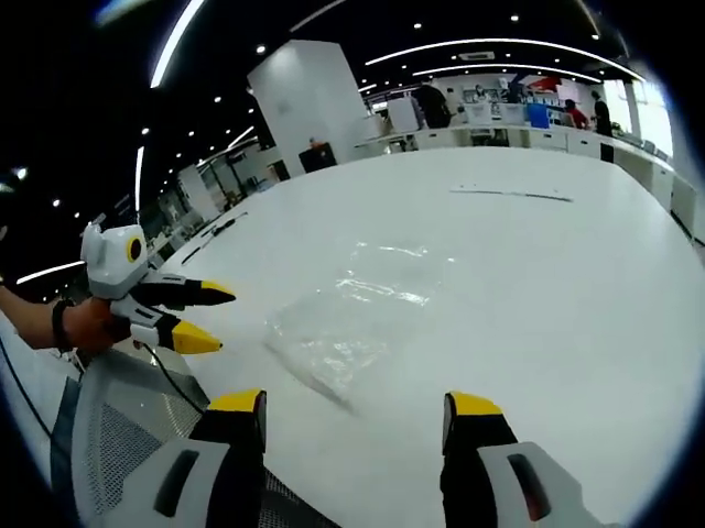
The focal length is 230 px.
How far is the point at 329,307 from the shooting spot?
293 millimetres

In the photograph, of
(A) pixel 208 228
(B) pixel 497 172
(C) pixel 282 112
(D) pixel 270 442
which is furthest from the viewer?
(C) pixel 282 112

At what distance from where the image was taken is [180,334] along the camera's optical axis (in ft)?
0.537

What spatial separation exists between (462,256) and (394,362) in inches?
6.80

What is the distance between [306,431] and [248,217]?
0.979 m

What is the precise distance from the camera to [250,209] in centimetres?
108.2

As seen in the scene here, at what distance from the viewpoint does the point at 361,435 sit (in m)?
0.156

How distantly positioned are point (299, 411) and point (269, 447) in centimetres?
4.7

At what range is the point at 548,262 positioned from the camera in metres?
0.218

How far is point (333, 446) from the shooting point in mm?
155

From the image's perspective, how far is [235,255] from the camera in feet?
1.924

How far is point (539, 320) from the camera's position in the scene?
0.564ft

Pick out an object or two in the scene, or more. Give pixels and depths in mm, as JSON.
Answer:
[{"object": "bag", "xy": [353, 319], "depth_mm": 263}]

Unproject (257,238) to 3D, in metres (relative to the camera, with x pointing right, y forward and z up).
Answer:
(-0.282, 0.633, 0.130)

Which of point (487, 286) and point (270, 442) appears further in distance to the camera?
point (487, 286)

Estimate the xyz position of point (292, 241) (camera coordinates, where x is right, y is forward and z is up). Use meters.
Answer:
(-0.137, 0.507, 0.092)

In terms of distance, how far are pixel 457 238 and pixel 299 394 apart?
0.297 meters

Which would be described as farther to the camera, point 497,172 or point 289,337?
point 497,172
